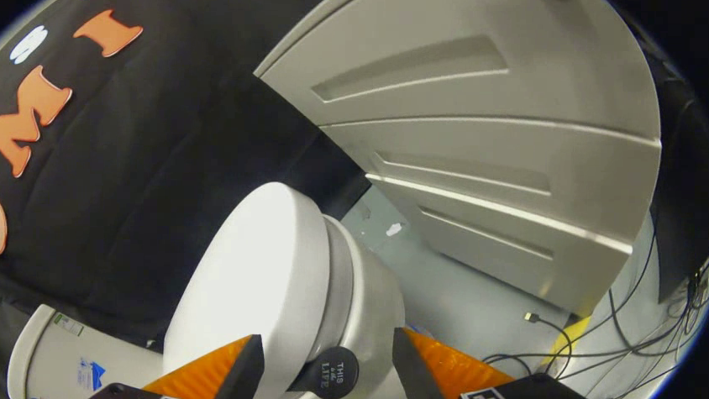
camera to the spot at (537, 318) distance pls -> Depth: 336 mm.
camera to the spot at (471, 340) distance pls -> Depth: 392 mm.
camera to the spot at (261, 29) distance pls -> Depth: 655 mm.
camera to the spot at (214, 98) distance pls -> Depth: 660 mm.
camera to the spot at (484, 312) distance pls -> Depth: 415 mm.
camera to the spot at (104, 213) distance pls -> Depth: 541 mm.
